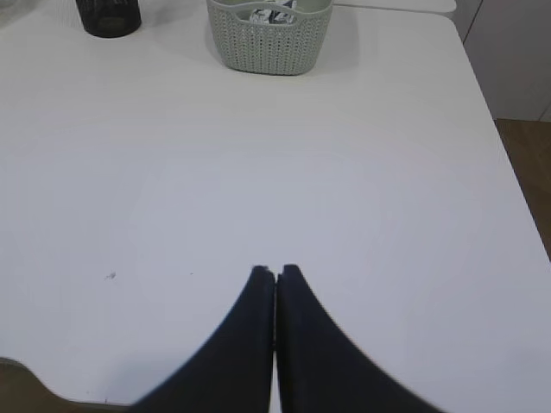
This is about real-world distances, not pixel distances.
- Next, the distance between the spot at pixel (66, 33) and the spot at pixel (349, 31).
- 39.5cm
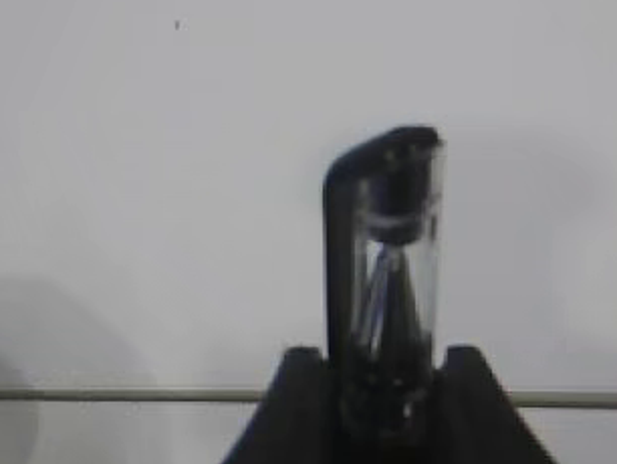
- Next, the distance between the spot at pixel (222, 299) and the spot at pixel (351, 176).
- 25.2cm
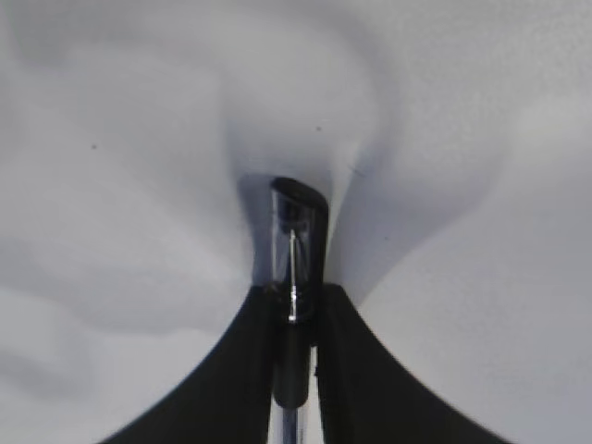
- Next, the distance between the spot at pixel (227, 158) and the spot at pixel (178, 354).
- 6.8cm
